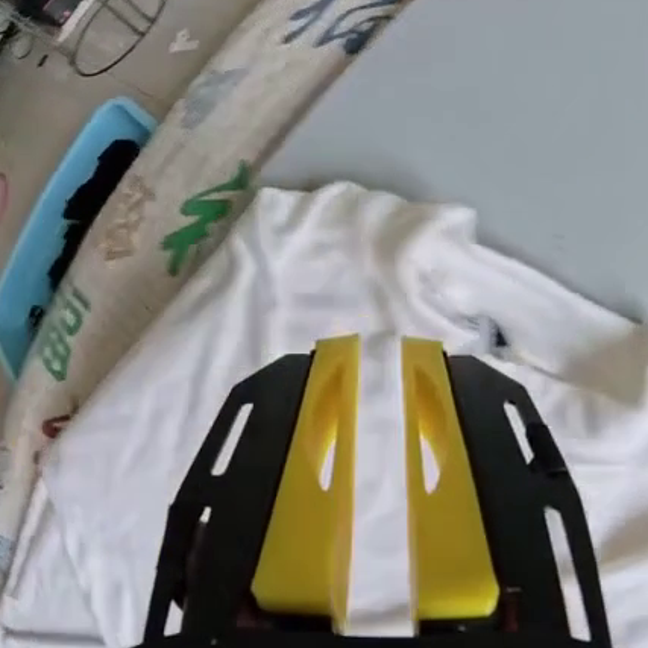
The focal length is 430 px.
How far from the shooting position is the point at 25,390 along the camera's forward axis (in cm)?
44.1

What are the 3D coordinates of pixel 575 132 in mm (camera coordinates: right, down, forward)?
(162, -131, 237)

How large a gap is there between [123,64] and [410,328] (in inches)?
58.07

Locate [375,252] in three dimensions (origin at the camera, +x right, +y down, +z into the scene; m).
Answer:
(0.030, -0.043, 0.257)

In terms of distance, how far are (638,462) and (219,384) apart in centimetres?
28.8

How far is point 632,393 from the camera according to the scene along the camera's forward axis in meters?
0.204

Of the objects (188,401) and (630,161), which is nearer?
(630,161)

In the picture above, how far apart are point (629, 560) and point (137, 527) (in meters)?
0.374

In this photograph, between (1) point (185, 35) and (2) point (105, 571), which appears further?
(1) point (185, 35)

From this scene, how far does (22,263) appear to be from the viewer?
835mm

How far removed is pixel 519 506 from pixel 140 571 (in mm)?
367

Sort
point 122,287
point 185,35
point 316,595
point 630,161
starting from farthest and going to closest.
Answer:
point 185,35 → point 122,287 → point 630,161 → point 316,595

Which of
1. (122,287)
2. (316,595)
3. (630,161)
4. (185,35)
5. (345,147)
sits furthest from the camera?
(185,35)

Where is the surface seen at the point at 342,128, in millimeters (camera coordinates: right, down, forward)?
(10, -144, 299)

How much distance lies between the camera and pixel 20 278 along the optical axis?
33.15 inches

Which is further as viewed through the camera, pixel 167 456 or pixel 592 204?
pixel 167 456

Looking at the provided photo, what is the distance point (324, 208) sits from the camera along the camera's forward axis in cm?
27.5

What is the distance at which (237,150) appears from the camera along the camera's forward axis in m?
0.356

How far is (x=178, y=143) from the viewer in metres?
0.394

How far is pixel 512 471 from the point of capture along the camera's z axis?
0.073 m

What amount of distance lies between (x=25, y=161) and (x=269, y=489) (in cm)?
184.6

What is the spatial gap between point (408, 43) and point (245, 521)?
13.32 inches

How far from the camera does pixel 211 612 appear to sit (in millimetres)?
57
